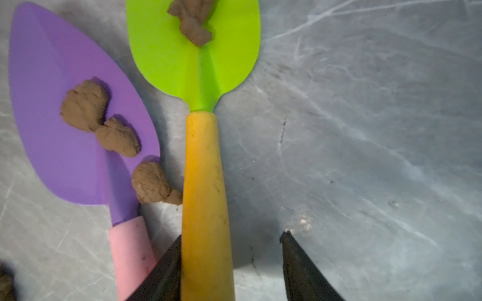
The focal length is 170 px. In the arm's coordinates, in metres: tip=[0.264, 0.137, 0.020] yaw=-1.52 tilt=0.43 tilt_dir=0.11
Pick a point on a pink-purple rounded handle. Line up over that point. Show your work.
Pink-purple rounded handle: pixel (133, 254)
Spot straight below the gripper: (236, 243)
Error right in the picture ≈ -0.055 m
Error up in the picture ≈ -0.003 m
Picture right, in the arm's axes = (cos(yaw), sin(yaw)) = (cos(-1.52), sin(-1.52)) = (0.051, -0.999)
Picture up, in the arm's axes = (-sin(yaw), cos(yaw)) = (0.999, 0.051)
Move = error right · picture right + error up · picture up = -0.055 · (0.051, -0.999) + (-0.003) · (0.999, 0.051) = (-0.006, 0.055) m
Target = tip + move = (0.264, 0.137) + (-0.006, 0.055) = (0.258, 0.192) m
Distance to move = √((-0.006)² + 0.055²) = 0.055 m
Lined up to begin with (within 0.02 m)? 0.055 ≥ 0.02, so no
